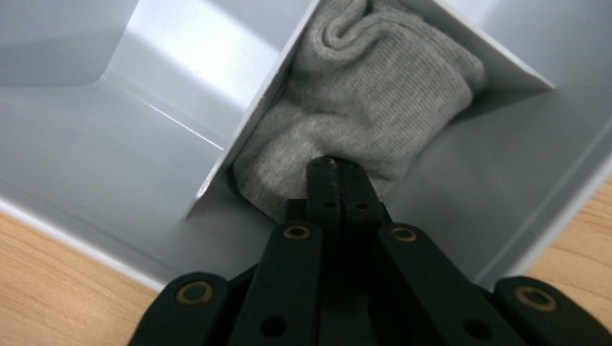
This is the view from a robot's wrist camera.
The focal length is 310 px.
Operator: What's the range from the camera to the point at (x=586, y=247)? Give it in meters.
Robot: I'd estimate 0.149m.
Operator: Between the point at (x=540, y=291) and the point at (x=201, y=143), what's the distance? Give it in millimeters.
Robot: Best guess: 118mm.
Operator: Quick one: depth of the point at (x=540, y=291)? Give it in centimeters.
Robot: The camera is 5.5cm from the point at (x=540, y=291).
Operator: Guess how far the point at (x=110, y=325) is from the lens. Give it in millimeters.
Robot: Estimated at 149mm.
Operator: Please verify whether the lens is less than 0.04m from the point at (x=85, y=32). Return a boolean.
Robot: false
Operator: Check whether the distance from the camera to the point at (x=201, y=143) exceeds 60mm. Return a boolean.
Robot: true
